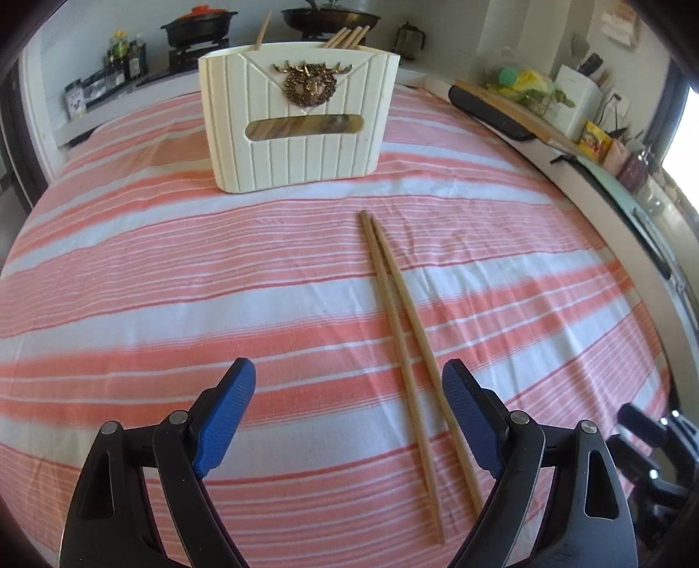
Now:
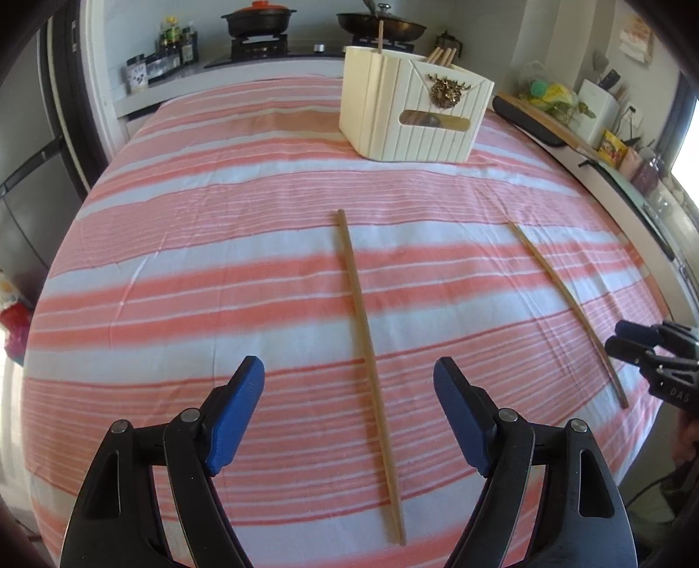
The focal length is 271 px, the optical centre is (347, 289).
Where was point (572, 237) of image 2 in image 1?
[527, 271]
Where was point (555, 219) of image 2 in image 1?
[503, 245]
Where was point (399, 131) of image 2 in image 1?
[251, 150]
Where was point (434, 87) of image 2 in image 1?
[287, 80]
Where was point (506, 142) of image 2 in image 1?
[453, 138]
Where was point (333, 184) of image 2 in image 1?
[163, 242]
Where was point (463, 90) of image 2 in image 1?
[339, 74]
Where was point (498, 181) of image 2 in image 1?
[417, 197]
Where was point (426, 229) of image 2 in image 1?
[248, 304]
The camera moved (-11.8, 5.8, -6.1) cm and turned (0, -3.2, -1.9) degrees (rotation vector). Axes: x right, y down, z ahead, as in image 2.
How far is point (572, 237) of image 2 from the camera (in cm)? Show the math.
Match in image 1: (527, 271)
Lens distortion: too large to triangulate
Depth ≈ 25.7 cm
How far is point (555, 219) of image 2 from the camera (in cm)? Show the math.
Match in image 1: (503, 245)
Lens distortion: too large to triangulate
Depth ≈ 27.3 cm
